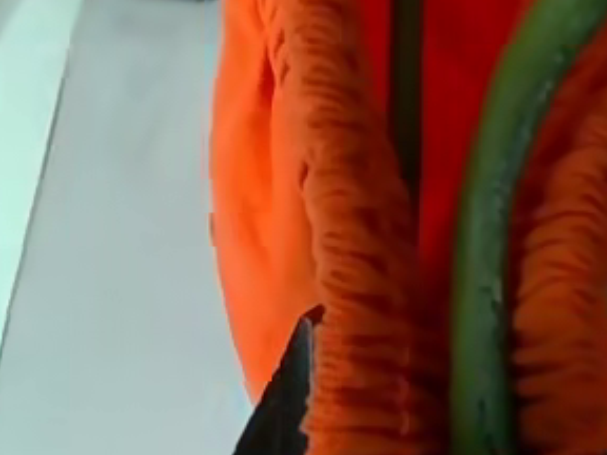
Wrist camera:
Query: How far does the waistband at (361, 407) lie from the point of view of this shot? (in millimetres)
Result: approx. 65 millimetres
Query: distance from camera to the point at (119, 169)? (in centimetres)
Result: approx. 46.9 centimetres
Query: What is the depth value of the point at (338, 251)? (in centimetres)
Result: approx. 6.9 centimetres
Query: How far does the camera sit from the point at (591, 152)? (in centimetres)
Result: approx. 7.0 centimetres
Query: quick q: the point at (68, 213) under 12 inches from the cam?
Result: nope
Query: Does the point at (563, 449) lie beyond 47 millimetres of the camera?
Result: yep
